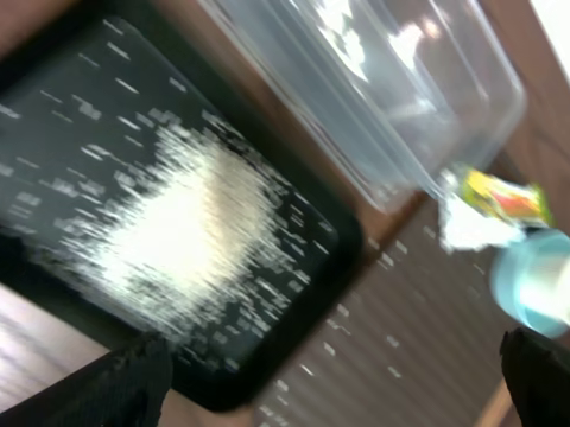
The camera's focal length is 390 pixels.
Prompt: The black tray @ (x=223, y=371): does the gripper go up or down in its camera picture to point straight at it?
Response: down

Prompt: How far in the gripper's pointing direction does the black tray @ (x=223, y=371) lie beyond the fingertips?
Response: 15.9 cm

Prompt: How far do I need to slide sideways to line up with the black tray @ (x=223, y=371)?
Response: 9.1 cm left

